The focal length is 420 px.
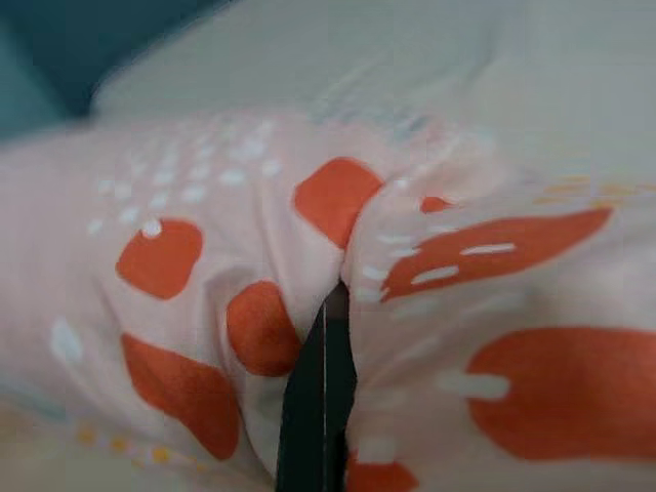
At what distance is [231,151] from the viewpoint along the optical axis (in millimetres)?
121

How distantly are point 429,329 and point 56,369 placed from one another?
0.09m

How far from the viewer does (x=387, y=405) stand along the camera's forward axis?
2.53 inches

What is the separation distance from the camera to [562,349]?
6.0cm

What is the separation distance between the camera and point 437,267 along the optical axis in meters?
0.08

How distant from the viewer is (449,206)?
0.353 ft

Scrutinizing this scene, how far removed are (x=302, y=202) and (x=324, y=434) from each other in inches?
2.33

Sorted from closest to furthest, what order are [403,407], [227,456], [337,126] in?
[403,407], [227,456], [337,126]

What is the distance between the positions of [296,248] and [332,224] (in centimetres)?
1.1

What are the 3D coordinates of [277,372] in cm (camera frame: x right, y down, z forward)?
(-1.1, 2.9, 9.0)

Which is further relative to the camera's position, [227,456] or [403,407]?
[227,456]

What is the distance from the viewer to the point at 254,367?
3.50 inches

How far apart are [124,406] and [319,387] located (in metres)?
0.05

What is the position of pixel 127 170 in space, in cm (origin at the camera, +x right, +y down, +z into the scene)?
(-5.9, -2.0, 12.1)

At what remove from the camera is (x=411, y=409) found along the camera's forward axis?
2.45 inches

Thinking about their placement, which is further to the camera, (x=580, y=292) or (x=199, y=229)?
(x=199, y=229)

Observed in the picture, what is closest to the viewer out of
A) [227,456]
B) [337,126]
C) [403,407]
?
[403,407]

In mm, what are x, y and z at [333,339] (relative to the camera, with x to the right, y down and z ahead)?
(1, 18, 76)

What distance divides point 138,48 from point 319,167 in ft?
3.00

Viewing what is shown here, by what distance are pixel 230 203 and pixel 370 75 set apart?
0.63m

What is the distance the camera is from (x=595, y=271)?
67mm

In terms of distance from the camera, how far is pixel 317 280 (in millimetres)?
97

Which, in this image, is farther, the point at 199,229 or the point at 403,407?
the point at 199,229
